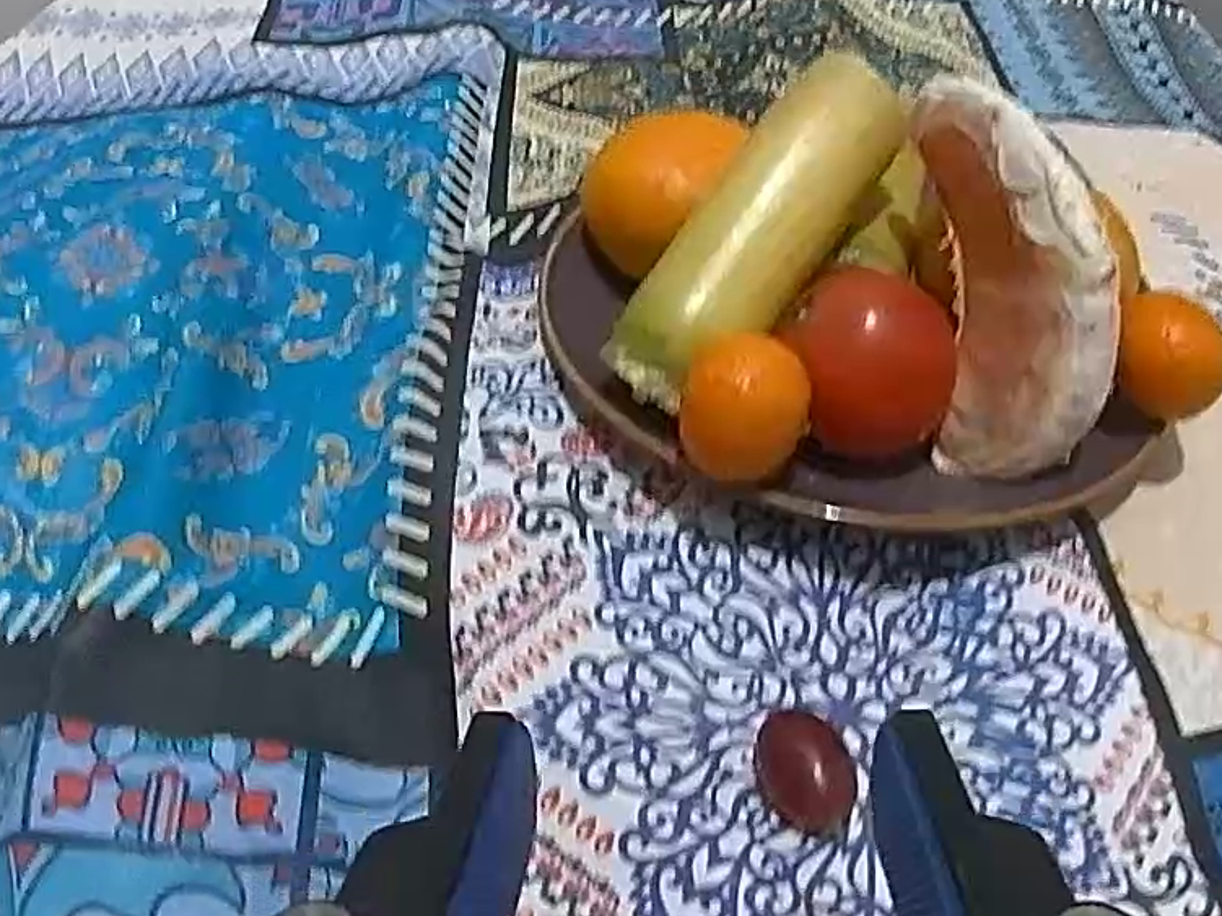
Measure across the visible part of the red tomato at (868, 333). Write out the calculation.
Actual size: about 4.8 cm
Edges: (848, 267), (905, 450)
Size in the image = sqrt((905 - 848)^2 + (450 - 267)^2) = 192 px
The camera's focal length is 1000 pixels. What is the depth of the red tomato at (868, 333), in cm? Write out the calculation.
Depth = focal length * actual size / size in the image = 1000 * 4.8 / 192 = 25.0 cm
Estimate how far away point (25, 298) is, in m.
0.253
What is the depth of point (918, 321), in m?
0.244
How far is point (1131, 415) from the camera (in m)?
0.270
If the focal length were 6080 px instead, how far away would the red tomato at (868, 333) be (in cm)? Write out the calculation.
Depth = focal length * actual size / size in the image = 6080 * 4.8 / 192 = 152.0 cm
